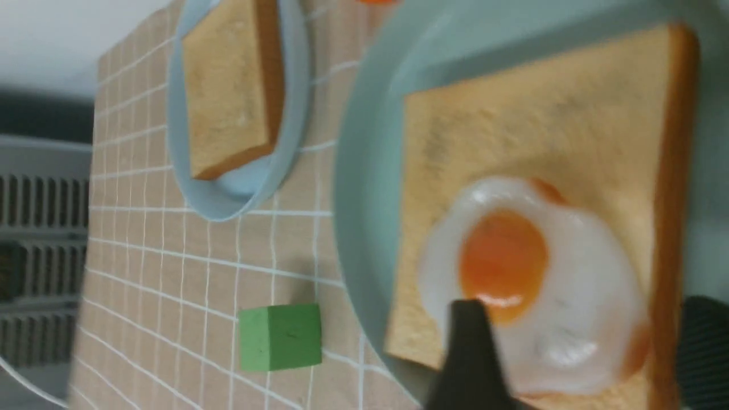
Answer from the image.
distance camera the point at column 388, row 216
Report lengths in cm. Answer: 26.1 cm
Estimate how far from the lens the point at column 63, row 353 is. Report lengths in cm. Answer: 90.6 cm
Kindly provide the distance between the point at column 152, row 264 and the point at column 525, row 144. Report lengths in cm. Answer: 43.0 cm
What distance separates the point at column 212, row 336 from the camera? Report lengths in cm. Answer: 40.5 cm
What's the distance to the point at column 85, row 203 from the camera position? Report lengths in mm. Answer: 869 mm
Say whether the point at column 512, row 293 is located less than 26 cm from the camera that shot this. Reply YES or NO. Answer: YES
